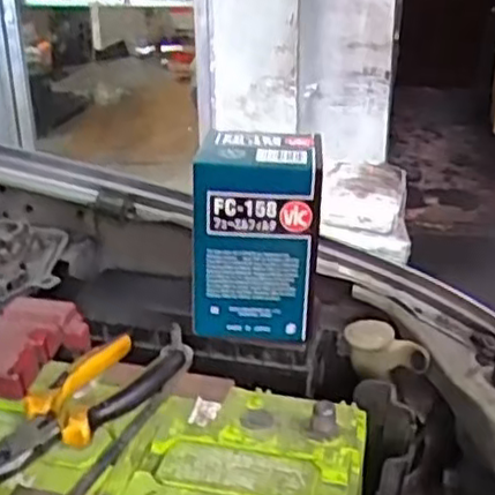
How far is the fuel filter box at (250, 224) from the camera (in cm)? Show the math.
Edge pixels: (260, 132), (251, 341)
True size ≈ 17.8 cm
Size in the image = √((260 − 251)² + (341 − 132)²) = 209 px
Focal length ≈ 750 px
Depth = focal length × true size ÷ size in the image = 750 × 17.8 ÷ 209 = 63.9 cm
